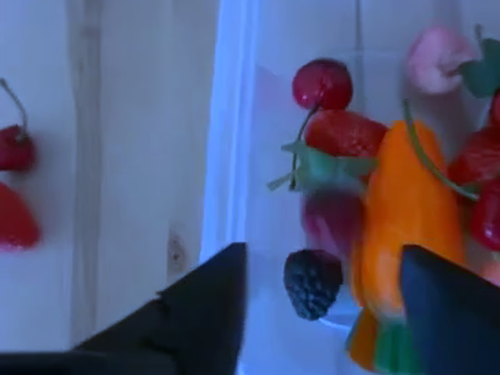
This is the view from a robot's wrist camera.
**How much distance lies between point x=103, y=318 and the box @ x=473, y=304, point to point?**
approx. 16.9 centimetres

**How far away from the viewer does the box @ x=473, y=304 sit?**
approx. 7.0 centimetres

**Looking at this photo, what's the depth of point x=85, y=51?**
approx. 21.6 centimetres

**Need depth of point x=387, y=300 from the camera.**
approx. 14.4 centimetres

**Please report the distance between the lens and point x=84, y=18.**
approx. 21.9 centimetres

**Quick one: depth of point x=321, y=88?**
approx. 17.7 centimetres

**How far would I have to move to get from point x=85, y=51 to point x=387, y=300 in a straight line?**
approx. 17.6 centimetres

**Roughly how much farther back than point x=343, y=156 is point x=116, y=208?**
approx. 3.8 centimetres

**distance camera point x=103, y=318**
approx. 20.0 centimetres

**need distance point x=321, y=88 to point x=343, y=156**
approx. 3.1 centimetres

